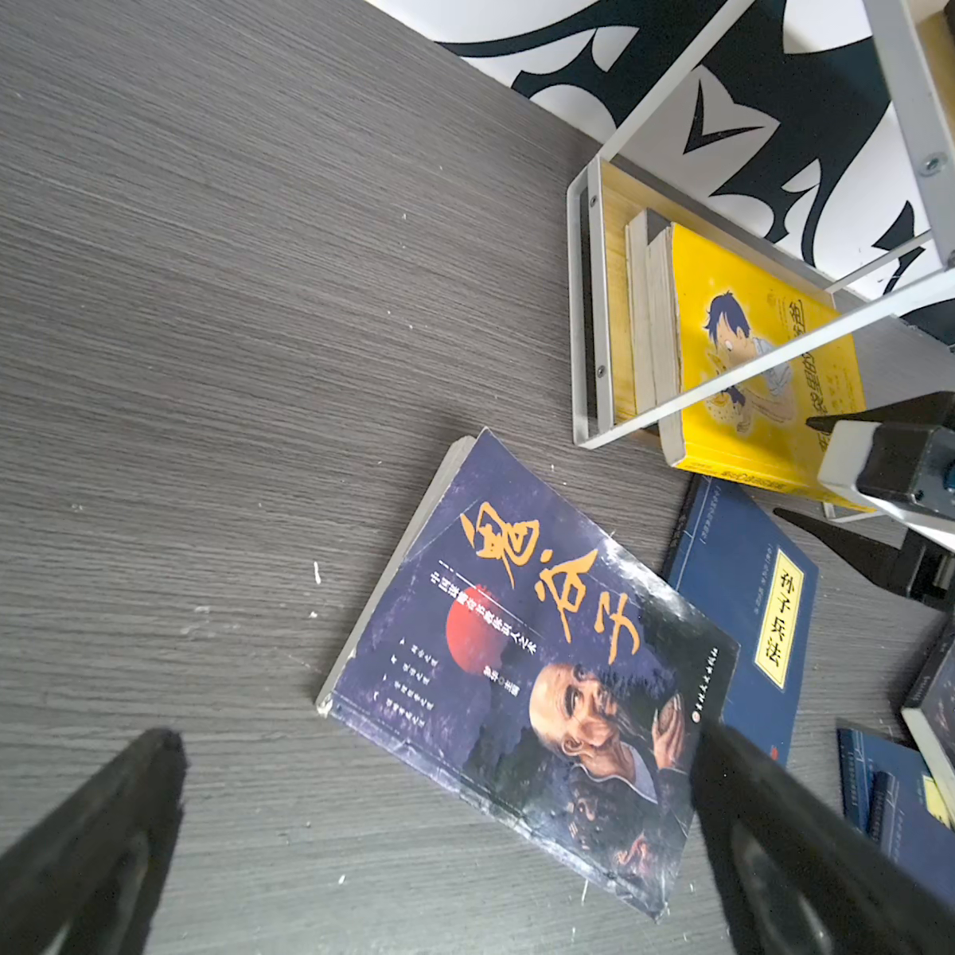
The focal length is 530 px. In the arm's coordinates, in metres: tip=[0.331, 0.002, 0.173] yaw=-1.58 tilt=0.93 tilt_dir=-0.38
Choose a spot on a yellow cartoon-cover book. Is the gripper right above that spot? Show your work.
Yellow cartoon-cover book: pixel (746, 439)
Spot straight below the gripper: (264, 716)
Error right in the image ≈ 0.262 m
Error up in the image ≈ 0.144 m
Image right, in the arm's axes = (cos(yaw), sin(yaw)) = (cos(-1.58), sin(-1.58)) = (-0.009, -1.000)
Image up, in the arm's axes = (-sin(yaw), cos(yaw)) = (1.000, -0.009)
Move = error right × image right + error up × image up = 0.262 × (-0.009, -1.000) + 0.144 × (1.000, -0.009) = (0.142, -0.263) m
Target = tip + move = (0.331, 0.002) + (0.142, -0.263) = (0.473, -0.261) m
Distance to move = √(0.142² + (-0.263)²) = 0.299 m
Lined up (within 0.02 m)? 0.299 ≥ 0.02, so no
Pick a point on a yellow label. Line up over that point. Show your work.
Yellow label: pixel (784, 598)
Spot straight below the gripper: (264, 716)
Error right in the image ≈ 0.365 m
Error up in the image ≈ 0.067 m
Image right, in the arm's axes = (cos(yaw), sin(yaw)) = (cos(-1.58), sin(-1.58)) = (-0.009, -1.000)
Image up, in the arm's axes = (-sin(yaw), cos(yaw)) = (1.000, -0.009)
Move = error right × image right + error up × image up = 0.365 × (-0.009, -1.000) + 0.067 × (1.000, -0.009) = (0.064, -0.366) m
Target = tip + move = (0.331, 0.002) + (0.064, -0.366) = (0.395, -0.364) m
Distance to move = √(0.064² + (-0.366)²) = 0.372 m
Lined up before moving (within 0.02 m)? 0.372 ≥ 0.02, so no
